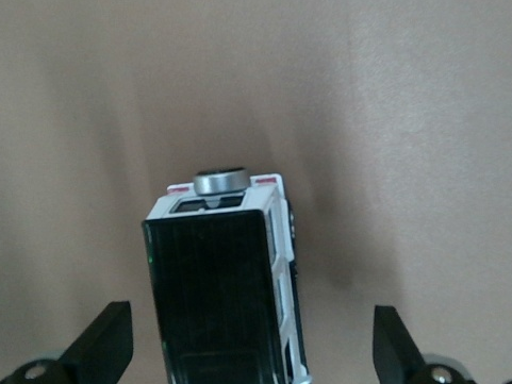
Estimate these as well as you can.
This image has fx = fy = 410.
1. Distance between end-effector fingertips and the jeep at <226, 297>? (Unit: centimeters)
3.4 cm
